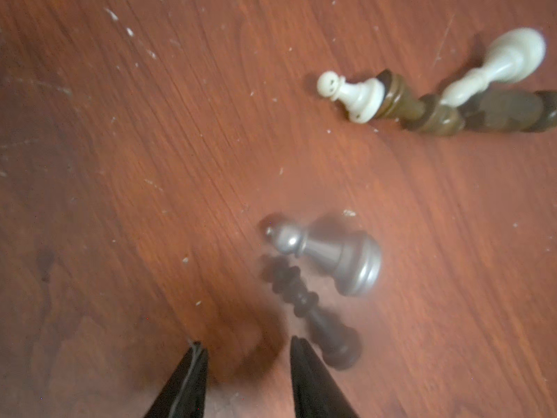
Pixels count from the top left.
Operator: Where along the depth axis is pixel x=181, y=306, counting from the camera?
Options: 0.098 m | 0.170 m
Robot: 0.098 m
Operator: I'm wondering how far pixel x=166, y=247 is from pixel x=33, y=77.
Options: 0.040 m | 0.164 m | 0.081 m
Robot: 0.081 m
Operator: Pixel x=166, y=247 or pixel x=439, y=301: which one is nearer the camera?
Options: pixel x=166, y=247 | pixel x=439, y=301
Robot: pixel x=166, y=247
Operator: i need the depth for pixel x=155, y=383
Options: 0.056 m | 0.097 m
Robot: 0.097 m
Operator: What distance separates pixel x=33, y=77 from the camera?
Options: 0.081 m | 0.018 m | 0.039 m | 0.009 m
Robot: 0.081 m
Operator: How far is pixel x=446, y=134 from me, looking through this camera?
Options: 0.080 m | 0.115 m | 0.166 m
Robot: 0.115 m
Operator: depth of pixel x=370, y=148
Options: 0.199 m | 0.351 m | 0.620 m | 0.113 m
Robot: 0.113 m
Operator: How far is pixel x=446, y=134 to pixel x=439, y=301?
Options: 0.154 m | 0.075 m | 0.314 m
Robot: 0.075 m
